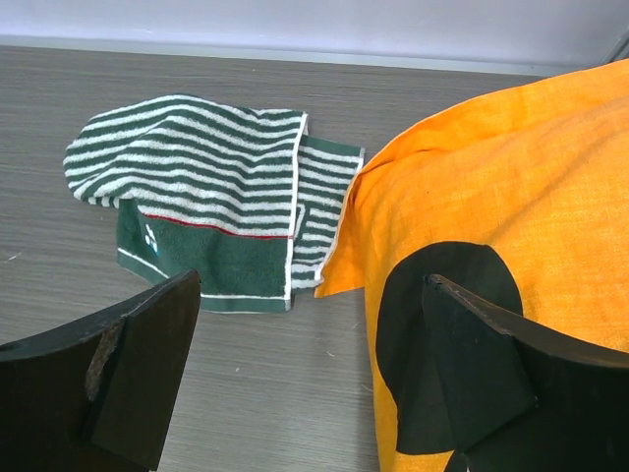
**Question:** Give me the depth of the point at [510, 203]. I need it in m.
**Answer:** ~0.263 m

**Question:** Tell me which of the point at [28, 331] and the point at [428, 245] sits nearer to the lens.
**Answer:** the point at [428, 245]

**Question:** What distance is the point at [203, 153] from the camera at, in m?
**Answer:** ~0.427 m

